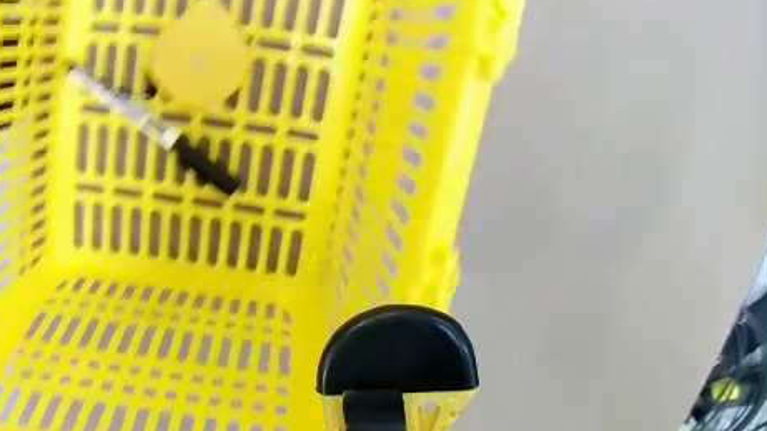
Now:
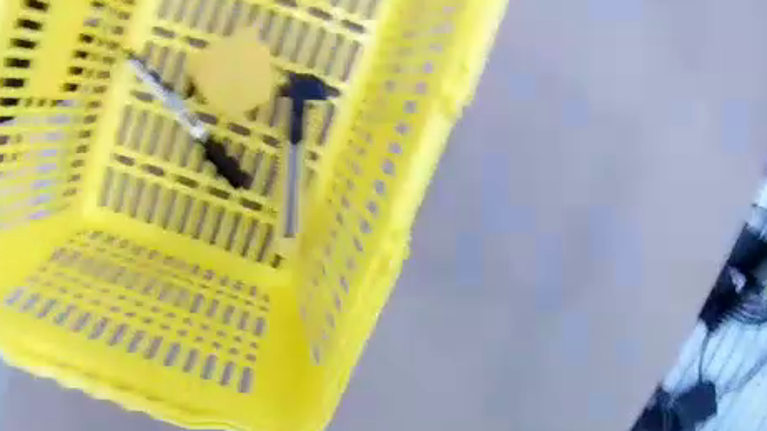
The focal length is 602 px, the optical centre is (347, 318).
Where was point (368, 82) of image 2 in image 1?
[364, 35]
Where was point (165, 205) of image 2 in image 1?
[150, 230]
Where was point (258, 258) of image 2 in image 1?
[269, 268]
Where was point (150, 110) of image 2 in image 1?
[109, 124]
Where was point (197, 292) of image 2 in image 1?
[203, 332]
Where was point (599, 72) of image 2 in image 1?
out of view
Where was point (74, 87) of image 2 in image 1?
[8, 125]
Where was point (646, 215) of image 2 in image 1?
[707, 132]
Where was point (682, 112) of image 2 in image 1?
[728, 7]
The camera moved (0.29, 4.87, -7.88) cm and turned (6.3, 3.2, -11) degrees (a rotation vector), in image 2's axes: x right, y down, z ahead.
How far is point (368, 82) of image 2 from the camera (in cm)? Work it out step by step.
Match in image 1: (364, 35)
Lens distortion: too large to triangulate
Estimated depth: about 44.4 cm
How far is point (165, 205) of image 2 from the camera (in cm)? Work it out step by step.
Match in image 1: (150, 230)
Lens distortion: too large to triangulate
Estimated depth: about 47.2 cm
